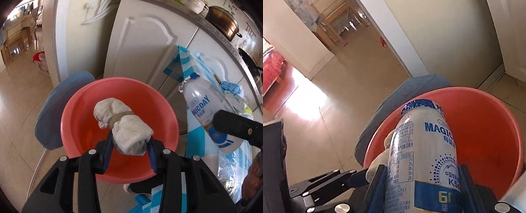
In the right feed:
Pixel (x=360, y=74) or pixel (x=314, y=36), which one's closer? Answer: Closer: pixel (x=360, y=74)
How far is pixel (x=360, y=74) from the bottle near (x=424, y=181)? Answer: Close to 1.6 meters.
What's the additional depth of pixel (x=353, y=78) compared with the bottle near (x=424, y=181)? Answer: Roughly 1.6 meters farther from the camera.
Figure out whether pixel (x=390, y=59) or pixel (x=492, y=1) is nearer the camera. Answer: Pixel (x=492, y=1) is in front.
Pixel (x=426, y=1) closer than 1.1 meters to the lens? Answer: yes
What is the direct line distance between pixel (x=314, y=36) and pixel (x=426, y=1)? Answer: About 2.0 meters, straight-line.
